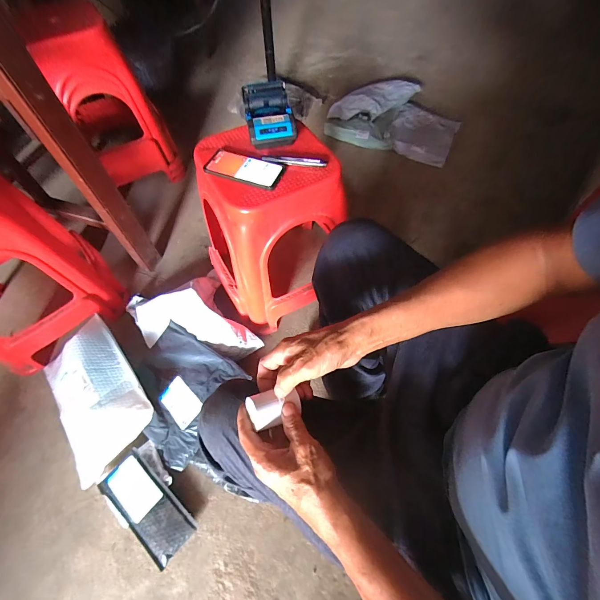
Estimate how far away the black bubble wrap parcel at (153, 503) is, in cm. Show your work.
Edges: (114, 467), (179, 549)
Actual size ≈ 23.9 cm
Apparent size = √((179 − 114)² + (549 − 467)²) = 105 px
Focal length ≈ 310 px
Distance = focal length × actual size ÷ apparent size = 310 × 23.9 ÷ 105 = 70.6 cm
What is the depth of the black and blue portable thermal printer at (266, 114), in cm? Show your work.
Edges: (263, 81), (274, 147)
Actual size ≈ 13.2 cm
Apparent size = √((274 − 263)² + (147 − 81)²) = 67 px
Distance = focal length × actual size ÷ apparent size = 310 × 13.2 ÷ 67 = 61.1 cm
